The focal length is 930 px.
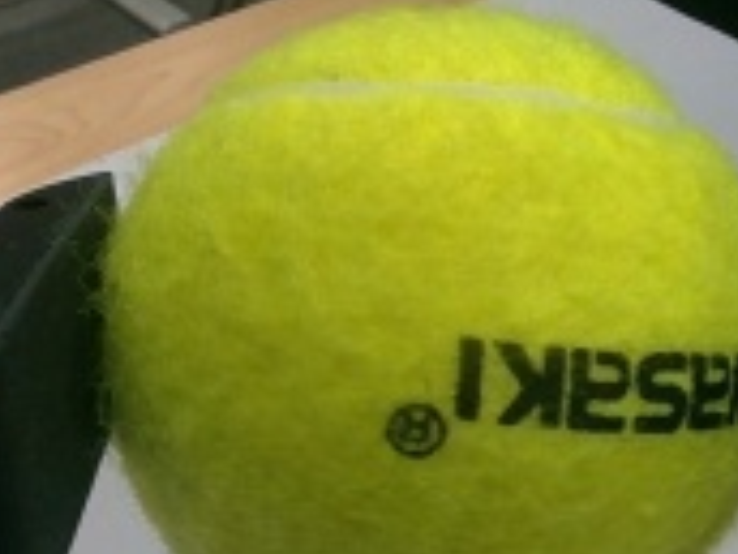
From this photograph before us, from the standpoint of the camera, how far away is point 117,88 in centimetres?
49.2

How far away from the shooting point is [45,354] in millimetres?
85

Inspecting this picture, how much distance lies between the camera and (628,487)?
83 mm

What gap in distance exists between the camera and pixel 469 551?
8.3 centimetres

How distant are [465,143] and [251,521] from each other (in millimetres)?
40

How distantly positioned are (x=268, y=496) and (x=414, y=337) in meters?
0.021

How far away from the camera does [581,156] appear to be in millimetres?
84

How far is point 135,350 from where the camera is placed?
0.092m

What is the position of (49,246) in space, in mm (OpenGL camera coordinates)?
(-31, 3, -90)

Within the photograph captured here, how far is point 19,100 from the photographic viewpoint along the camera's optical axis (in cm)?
47.7

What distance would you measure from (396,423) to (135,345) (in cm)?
2.9

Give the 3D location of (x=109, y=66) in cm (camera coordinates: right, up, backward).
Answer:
(-14.1, 11.3, -50.7)

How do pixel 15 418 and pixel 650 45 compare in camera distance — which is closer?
pixel 15 418

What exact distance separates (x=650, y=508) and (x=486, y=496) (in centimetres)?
1.6

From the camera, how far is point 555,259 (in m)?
0.081

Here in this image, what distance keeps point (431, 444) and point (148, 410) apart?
0.030 m

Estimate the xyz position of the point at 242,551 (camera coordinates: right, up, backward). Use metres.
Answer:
(-0.012, -0.027, -0.090)

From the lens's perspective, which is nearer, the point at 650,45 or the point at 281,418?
the point at 281,418

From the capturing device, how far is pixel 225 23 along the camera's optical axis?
553 millimetres
